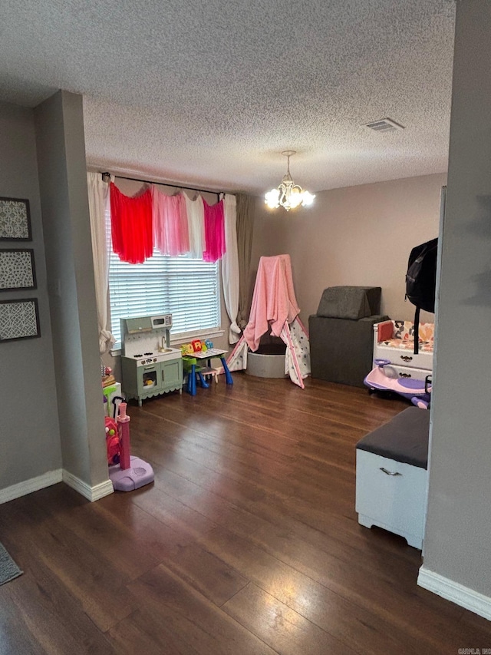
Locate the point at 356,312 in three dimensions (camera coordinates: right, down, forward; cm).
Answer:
(132, -17, 483)

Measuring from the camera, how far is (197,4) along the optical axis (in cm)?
153

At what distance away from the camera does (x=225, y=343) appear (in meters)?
5.69

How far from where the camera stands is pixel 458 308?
1.60m

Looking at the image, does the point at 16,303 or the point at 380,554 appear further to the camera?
the point at 16,303

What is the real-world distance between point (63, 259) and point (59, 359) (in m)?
0.67

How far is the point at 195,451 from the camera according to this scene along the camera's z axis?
3223 millimetres

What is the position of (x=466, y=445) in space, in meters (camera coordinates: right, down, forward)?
(0.89, 0.48, 1.64)

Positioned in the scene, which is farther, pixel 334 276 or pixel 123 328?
pixel 334 276

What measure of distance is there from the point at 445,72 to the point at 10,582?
333 centimetres

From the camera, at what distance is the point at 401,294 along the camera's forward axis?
500cm

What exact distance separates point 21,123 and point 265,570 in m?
2.87

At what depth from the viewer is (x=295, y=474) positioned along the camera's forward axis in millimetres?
2830

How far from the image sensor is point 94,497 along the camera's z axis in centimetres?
255

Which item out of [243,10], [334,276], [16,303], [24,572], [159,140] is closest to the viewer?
[243,10]

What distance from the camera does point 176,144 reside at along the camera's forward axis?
10.8ft

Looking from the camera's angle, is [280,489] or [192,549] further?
[280,489]

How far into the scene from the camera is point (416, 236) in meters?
4.80

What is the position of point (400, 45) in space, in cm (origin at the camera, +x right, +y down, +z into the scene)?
(71, -129, 185)

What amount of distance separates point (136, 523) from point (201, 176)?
3.55 meters

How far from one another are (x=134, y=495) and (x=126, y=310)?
7.82 feet

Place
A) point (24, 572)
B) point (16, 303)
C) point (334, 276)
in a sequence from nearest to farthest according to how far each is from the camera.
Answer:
point (24, 572), point (16, 303), point (334, 276)

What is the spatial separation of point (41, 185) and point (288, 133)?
1.77 meters
